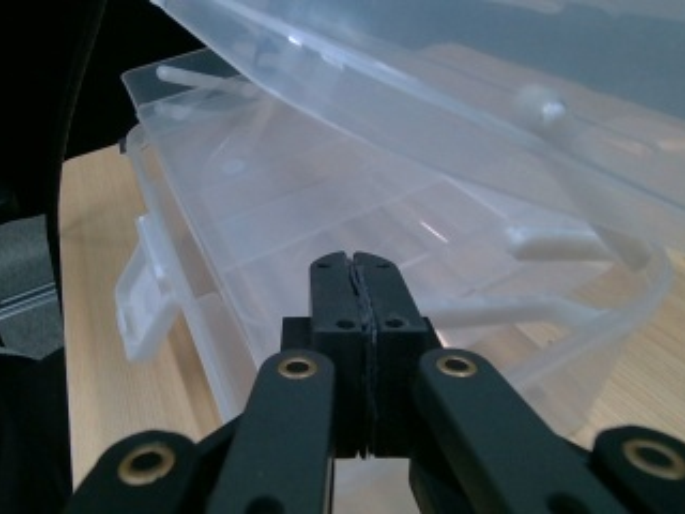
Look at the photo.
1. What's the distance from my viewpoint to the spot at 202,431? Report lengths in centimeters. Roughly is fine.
Around 26 cm
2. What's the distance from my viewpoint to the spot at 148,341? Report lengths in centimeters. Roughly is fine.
Around 24 cm
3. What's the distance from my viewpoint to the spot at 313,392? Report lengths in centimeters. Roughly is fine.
Around 6 cm
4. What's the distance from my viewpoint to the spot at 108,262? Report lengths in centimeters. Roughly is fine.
Around 40 cm
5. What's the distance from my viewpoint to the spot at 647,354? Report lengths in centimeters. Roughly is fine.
Around 28 cm
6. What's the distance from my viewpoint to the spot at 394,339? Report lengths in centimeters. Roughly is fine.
Around 8 cm
